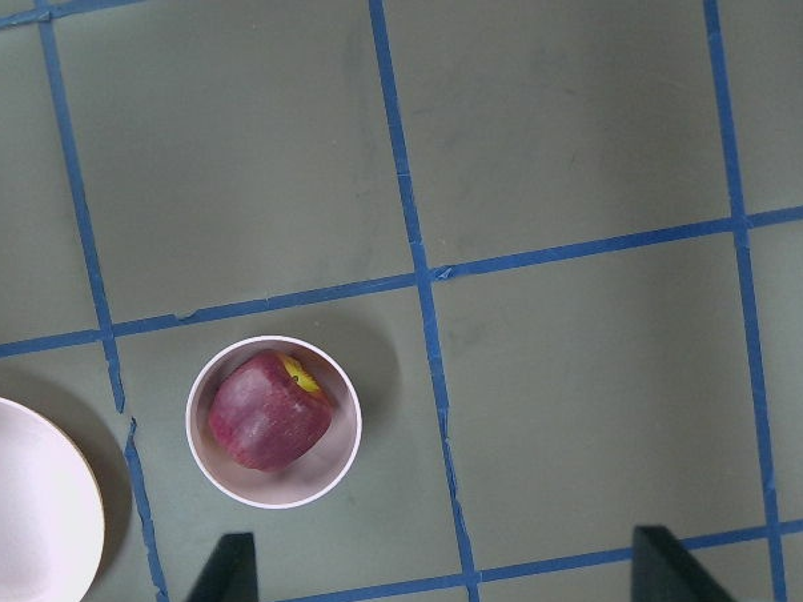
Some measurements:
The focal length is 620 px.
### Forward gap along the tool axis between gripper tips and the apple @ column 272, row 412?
approx. 9.9 in

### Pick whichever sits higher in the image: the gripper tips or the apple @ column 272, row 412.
the apple @ column 272, row 412

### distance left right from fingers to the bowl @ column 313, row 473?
2.9 in to the left

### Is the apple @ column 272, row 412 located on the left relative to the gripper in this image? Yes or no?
yes

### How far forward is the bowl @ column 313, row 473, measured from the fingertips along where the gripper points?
approx. 10.9 in

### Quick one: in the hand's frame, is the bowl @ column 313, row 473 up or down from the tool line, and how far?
3.2 in down

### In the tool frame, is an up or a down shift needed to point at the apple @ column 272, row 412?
down

